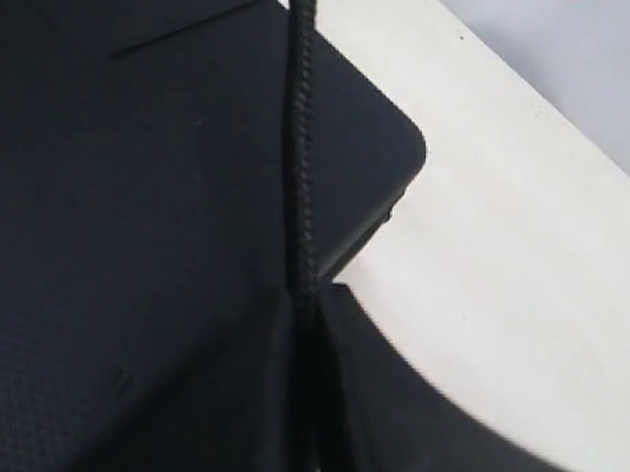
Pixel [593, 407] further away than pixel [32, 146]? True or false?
true

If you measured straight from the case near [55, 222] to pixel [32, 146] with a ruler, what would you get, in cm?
1.8 cm

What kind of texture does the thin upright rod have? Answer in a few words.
Ridged, like a twist

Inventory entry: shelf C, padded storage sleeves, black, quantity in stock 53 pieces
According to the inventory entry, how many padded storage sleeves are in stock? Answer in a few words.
53 pieces

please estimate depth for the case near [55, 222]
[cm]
12.1 cm

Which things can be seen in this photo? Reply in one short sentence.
A thin dark rod, a large dark object with a rounded corner, a pale surface and a blurry dark shape at the bottom edge can be seen.

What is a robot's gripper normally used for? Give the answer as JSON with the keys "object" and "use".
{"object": "robot gripper", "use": "grasping and holding things"}

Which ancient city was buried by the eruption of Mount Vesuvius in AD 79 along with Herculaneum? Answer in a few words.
Pompeii

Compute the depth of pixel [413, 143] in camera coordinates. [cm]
18.8 cm

